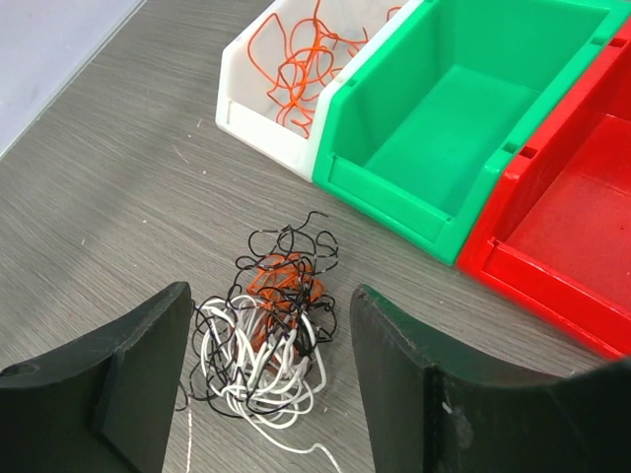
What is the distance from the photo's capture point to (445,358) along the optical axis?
8.4cm

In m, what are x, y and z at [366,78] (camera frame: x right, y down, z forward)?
(0.034, -0.108, 0.295)

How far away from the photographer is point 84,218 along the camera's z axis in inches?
16.28

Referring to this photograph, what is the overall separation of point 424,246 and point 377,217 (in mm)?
38

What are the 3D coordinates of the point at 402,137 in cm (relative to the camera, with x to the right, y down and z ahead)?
(7.1, -8.1, 35.8)

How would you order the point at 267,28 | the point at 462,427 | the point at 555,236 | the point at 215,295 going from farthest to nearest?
the point at 267,28 > the point at 215,295 > the point at 555,236 > the point at 462,427

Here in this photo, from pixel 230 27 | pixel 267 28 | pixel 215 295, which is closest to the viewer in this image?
pixel 215 295

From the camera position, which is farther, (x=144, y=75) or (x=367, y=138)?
(x=144, y=75)

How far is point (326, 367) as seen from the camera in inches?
11.38

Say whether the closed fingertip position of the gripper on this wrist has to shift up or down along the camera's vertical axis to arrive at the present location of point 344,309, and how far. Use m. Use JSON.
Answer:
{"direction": "down", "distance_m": 0.032}

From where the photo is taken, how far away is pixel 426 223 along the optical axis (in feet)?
0.906

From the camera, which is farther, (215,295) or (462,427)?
(215,295)

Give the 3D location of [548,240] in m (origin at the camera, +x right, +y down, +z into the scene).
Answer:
(0.151, 0.003, 0.291)

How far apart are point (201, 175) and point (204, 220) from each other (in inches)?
2.02

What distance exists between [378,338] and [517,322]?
0.653ft

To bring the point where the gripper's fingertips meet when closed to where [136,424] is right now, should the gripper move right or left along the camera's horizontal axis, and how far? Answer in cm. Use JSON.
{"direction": "left", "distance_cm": 2.3}

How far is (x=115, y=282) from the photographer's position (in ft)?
1.200

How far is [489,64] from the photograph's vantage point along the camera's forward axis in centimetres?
35.7

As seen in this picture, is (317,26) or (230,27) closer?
(317,26)

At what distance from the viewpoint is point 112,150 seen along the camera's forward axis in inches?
17.77

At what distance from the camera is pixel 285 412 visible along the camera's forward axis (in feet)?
0.920

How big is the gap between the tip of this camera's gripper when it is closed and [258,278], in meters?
0.180

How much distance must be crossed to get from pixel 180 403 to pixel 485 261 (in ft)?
0.745

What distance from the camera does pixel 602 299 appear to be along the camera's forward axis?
0.748 ft

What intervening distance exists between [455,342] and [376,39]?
270 mm

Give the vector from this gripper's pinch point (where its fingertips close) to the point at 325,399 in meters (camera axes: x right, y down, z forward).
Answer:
(0.023, 0.087, 0.131)

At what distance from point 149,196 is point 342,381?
0.840 ft
